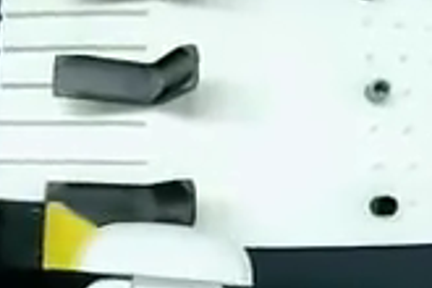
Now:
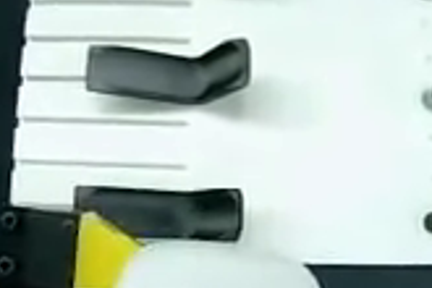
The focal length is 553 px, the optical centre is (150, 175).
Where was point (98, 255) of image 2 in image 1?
[63, 237]
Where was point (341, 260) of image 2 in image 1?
[289, 243]
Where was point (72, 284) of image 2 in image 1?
[41, 261]
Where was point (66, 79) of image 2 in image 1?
[36, 86]
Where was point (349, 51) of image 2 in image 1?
[295, 51]
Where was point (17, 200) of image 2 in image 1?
out of view
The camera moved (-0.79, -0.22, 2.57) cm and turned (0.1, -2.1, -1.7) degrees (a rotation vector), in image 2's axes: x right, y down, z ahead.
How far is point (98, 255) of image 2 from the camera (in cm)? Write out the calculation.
Match in image 1: (63, 237)
Lens distortion: small
With the camera's turn undone = (63, 237) rotated by (-0.1, 2.1, 1.7) degrees = (82, 235)
Disparity in y = 235 - 255 = -20 px
Pixels from centre = 235 - 175 = 60 px
Depth = (focal length × move down - pixels from centre × move ahead) / disparity = (553 × (-0.22) - 60 × 2.57) / (-20) = (-121.66 - 154.2) / (-20) = -275.86 / (-20) = 13.8 cm
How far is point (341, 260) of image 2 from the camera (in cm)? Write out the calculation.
Match in image 1: (289, 243)
Lens distortion: too large to triangulate
Estimated depth ≈ 24.1 cm
